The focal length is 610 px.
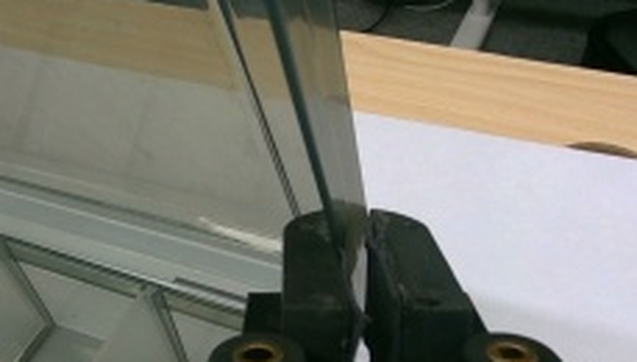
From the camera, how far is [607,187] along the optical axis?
218mm

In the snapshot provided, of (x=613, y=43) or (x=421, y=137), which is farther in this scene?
(x=613, y=43)

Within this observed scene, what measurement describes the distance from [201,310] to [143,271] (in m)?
0.019

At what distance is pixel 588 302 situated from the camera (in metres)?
0.183

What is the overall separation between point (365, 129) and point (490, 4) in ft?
4.578

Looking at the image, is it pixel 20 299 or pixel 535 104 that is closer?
pixel 20 299

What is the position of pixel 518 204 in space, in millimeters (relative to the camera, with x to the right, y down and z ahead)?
(70, 9, 214)

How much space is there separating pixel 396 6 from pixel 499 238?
1518 millimetres

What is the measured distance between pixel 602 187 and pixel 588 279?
0.144 ft

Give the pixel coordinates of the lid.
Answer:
[132,59]

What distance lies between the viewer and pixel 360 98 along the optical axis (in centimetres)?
30.3

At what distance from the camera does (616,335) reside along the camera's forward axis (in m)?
0.174

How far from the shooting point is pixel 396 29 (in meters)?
1.561

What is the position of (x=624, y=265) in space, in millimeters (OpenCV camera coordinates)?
(97, 27, 192)

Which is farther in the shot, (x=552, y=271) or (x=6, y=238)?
(x=552, y=271)

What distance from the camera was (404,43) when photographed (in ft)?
1.116

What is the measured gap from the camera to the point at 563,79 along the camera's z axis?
30.9cm

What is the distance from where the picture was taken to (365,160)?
0.772 ft
